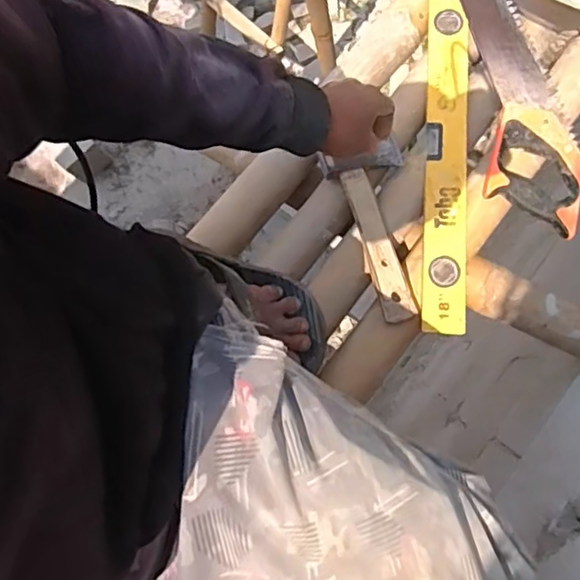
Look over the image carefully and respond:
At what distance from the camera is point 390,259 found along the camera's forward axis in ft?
2.26

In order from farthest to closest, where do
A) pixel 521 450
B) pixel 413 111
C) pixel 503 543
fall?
pixel 521 450
pixel 413 111
pixel 503 543

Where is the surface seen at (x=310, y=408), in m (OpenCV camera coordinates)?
(0.015, 0.081, 0.429)

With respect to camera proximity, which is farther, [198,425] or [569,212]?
[569,212]

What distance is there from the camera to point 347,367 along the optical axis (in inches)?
28.64

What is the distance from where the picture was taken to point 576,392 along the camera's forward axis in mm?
772

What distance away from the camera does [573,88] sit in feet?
2.28

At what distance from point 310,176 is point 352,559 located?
516mm

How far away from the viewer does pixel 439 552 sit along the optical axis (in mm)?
396

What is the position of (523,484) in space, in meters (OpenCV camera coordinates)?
(0.292, 0.240, 0.746)

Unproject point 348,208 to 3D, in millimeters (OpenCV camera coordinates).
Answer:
(73, -102, 730)

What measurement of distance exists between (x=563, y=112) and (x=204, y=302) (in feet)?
1.70

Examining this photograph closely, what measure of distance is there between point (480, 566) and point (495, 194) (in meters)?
0.42

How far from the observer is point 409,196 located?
716mm

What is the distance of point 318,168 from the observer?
0.79 meters

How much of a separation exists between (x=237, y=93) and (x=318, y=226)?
1.032ft

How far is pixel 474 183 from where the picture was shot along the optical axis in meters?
0.71

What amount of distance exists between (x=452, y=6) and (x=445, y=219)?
28.1cm

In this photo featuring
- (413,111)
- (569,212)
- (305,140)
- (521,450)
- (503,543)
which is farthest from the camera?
(521,450)

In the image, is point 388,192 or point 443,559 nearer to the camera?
point 443,559

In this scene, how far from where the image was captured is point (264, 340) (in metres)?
0.42

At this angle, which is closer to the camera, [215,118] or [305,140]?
[215,118]

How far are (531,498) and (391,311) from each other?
26.9 centimetres
